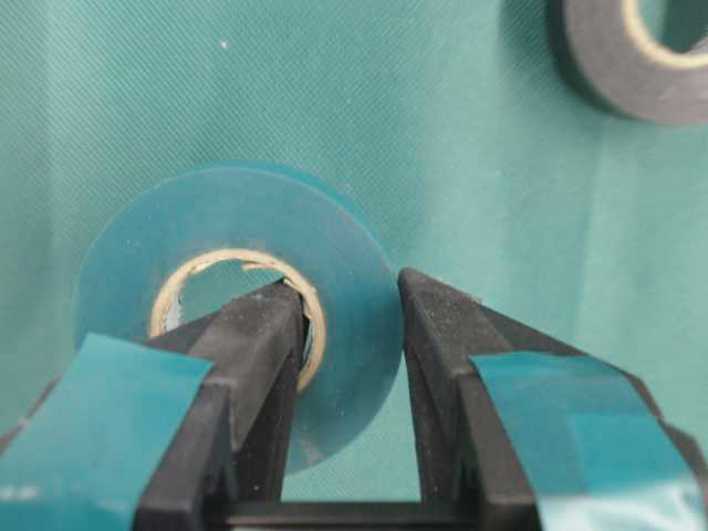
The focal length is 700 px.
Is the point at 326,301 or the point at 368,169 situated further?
the point at 368,169

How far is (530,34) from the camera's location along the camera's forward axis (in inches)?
7.85

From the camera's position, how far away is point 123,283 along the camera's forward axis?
0.139 metres

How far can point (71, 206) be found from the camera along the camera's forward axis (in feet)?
0.675

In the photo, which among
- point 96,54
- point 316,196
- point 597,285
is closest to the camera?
point 316,196

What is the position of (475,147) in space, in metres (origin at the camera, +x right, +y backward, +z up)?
(0.039, -0.206, 0.033)

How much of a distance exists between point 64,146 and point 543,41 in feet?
0.460

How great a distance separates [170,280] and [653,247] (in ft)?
0.491

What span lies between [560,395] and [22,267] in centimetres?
17.5

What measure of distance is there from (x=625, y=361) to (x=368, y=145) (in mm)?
107

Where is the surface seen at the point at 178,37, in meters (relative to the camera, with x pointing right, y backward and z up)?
(-0.046, -0.196, 0.062)

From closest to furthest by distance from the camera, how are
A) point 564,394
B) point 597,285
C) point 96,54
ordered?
point 564,394 < point 96,54 < point 597,285

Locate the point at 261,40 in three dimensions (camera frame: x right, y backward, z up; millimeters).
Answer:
(-23, -197, 62)

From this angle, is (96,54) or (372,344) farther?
(96,54)

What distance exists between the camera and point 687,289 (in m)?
0.219

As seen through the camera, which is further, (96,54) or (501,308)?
(501,308)

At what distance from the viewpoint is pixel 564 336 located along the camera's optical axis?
221mm

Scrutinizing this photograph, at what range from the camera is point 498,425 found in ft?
0.266

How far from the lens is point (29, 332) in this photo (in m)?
0.213

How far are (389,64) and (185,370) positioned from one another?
13.8cm

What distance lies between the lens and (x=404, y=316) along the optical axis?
144mm

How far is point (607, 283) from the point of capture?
8.55 inches

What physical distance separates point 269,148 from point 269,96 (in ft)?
0.048
